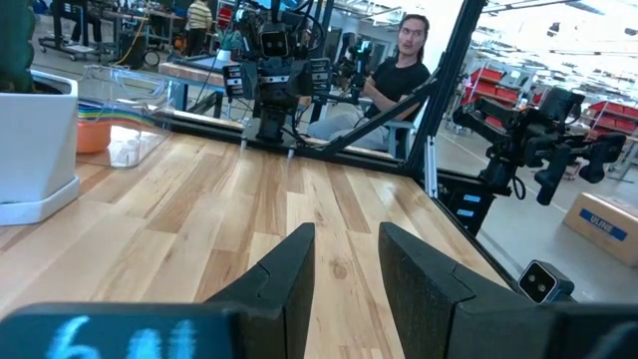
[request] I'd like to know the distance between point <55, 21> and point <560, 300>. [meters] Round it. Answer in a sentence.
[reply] From point <55, 21> to point <560, 300> it is 5.4 meters.
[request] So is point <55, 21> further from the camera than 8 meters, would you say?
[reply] no
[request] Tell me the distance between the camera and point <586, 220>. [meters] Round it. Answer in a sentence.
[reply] Point <586, 220> has a depth from the camera of 3.2 meters.
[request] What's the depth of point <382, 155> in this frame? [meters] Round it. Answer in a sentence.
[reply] In camera coordinates, point <382, 155> has a depth of 0.9 meters.
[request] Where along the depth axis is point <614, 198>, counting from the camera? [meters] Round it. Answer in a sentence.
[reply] The depth of point <614, 198> is 3.5 meters.
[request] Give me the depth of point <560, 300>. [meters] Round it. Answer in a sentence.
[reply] In this image, the depth of point <560, 300> is roughly 0.4 meters.
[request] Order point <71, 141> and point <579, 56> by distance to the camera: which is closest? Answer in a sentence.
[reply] Looking at point <71, 141> and point <579, 56>, what sits nearer the lens is point <71, 141>.
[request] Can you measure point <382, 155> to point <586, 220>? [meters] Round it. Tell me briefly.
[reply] Straight-line distance, point <382, 155> to point <586, 220>: 3.5 meters.
